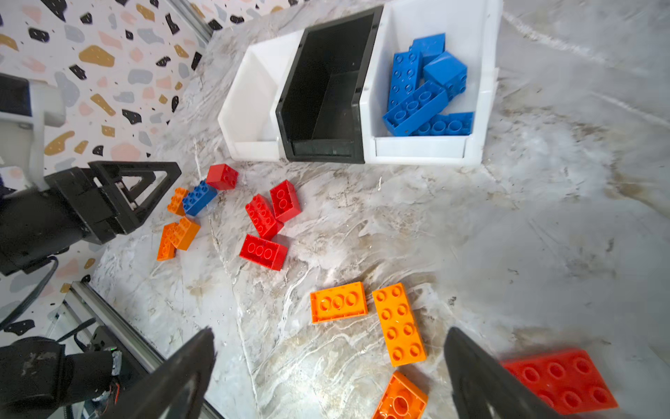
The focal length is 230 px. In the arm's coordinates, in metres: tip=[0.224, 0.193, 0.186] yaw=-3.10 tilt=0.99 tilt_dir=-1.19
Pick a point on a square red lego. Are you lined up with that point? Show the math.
Square red lego: at (221, 177)
Spot straight below the gripper: (401, 331)
Error right in the picture ~ -0.267 m
Error up in the picture ~ 0.220 m
Picture right, in the arm's axes = (cos(yaw), sin(yaw)) = (cos(-3.10), sin(-3.10)) = (-0.999, -0.042)
Picture up, in the arm's axes = (-sin(yaw), cos(yaw)) = (0.042, -0.999)
Move = error right * picture right + error up * picture up = -0.267 * (-0.999, -0.042) + 0.220 * (0.042, -0.999) = (0.276, -0.209) m
Target = tip + move = (0.224, 0.193) + (0.276, -0.209) = (0.500, -0.016) m
Distance to move = sqrt(0.276**2 + (-0.209)**2) = 0.346 m
Lined up (within 0.02 m)? 0.346 >= 0.02, so no
